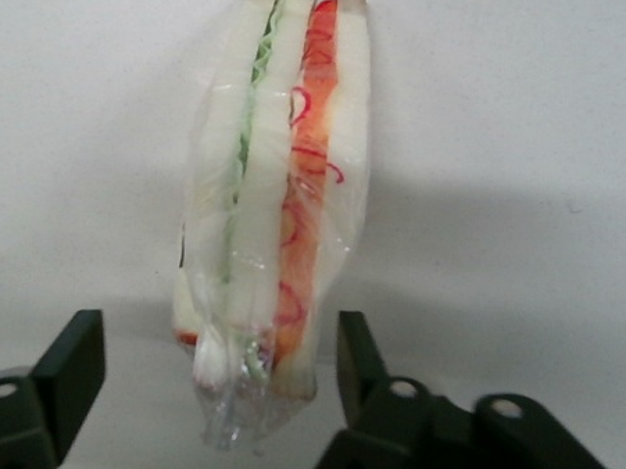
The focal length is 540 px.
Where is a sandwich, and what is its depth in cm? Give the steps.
Pixel: (279, 193)
Edge pixels: (185, 207), (363, 228)
Size in pixels = sqrt((363 - 185)**2 + (228 - 207)**2) = 179 px
True size ~ 5.0 cm
Distance from the camera = focal length * true size / size in pixels = 540 * 5.0 / 179 = 15.1 cm
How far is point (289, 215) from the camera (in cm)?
14.2
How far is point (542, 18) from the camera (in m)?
0.21
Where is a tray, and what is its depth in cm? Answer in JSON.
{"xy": [508, 95], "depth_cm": 21.4}
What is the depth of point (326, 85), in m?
0.16
